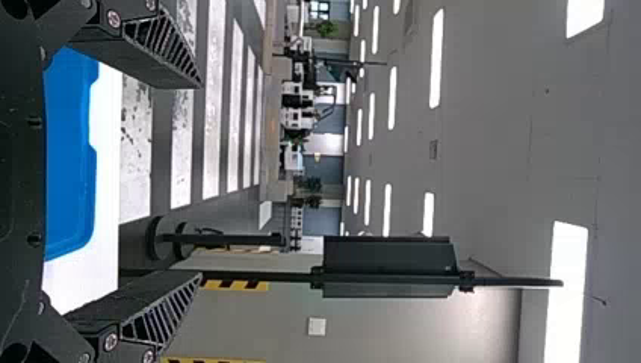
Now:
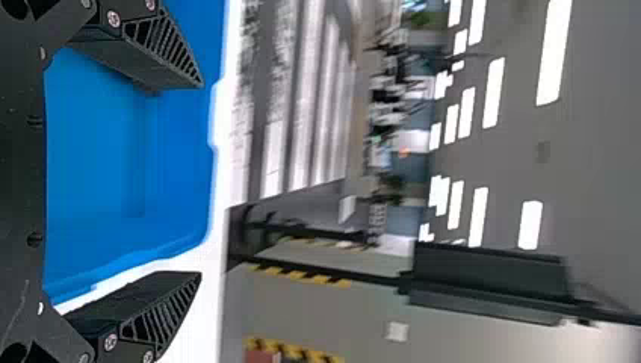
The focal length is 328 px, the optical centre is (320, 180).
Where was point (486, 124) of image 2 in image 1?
[390, 126]
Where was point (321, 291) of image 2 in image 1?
[241, 298]
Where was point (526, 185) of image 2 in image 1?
[423, 179]
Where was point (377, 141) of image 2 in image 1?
[291, 145]
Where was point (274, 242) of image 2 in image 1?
[188, 254]
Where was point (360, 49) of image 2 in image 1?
[268, 54]
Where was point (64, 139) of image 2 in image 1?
out of view
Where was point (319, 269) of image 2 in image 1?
[234, 275]
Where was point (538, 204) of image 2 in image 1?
[431, 196]
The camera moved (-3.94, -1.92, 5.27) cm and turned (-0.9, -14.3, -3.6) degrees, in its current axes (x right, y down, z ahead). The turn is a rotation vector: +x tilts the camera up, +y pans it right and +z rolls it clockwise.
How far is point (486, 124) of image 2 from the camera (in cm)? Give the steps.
Match in image 1: (390, 126)
Lens distortion: small
Without the rotation = (390, 126) rotated by (0.9, 14.3, 3.6) degrees = (487, 123)
Disparity in x = 487 - 486 = 1 px, too small to triangulate
Depth by eye ≈ 645.2 cm
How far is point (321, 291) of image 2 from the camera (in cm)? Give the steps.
Match in image 1: (241, 298)
Lens distortion: small
Without the rotation = (241, 298) rotated by (0.9, 14.3, 3.6) degrees = (318, 286)
Disparity in y = 286 - 291 = -5 px, too small to triangulate
Depth by eye ≈ 245.8 cm
